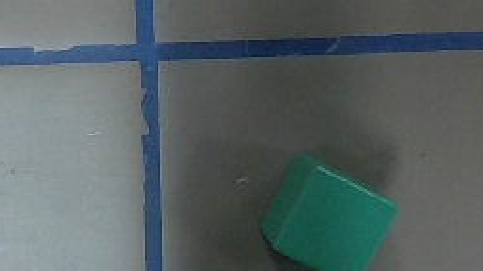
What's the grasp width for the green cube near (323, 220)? About 5.9 centimetres across.
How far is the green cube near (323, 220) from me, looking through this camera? Roughly 45.2 centimetres.
